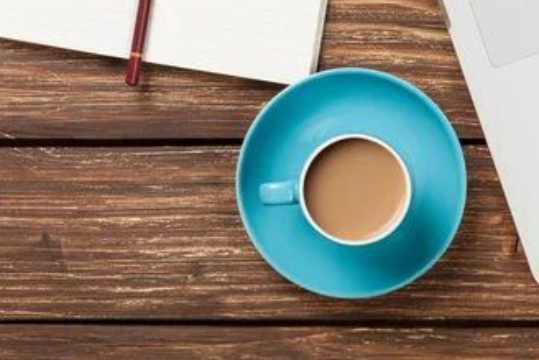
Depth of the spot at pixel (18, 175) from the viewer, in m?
0.89 m
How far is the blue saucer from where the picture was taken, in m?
0.87 m
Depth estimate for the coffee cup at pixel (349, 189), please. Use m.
0.85 m
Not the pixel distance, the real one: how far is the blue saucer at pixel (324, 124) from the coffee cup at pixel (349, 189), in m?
0.04 m
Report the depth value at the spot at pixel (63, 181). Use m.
0.89 m
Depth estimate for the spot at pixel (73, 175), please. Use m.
0.89 m
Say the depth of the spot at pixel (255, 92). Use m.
0.89 m
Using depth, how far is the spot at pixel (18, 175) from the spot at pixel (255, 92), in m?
0.14 m
